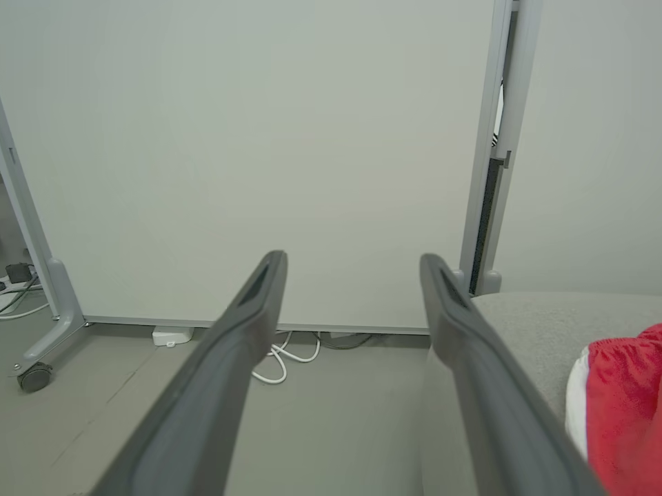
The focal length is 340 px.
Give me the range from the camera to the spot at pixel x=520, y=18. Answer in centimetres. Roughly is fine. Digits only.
53
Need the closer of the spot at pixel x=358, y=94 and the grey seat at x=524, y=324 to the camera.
grey seat at x=524, y=324
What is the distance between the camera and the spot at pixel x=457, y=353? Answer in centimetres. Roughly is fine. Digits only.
7
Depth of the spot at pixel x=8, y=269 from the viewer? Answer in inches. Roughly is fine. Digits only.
47
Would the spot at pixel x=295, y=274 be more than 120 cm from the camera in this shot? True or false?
false
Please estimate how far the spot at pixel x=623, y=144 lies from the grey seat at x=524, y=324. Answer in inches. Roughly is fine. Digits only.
19
